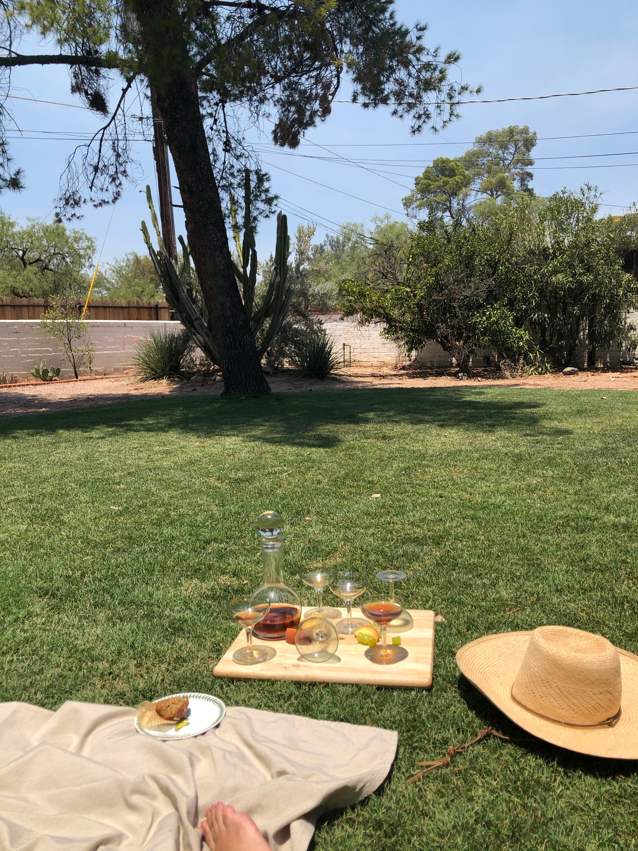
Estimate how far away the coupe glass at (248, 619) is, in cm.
261.5
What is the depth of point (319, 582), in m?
2.824
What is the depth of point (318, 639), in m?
2.576
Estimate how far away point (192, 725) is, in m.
2.170
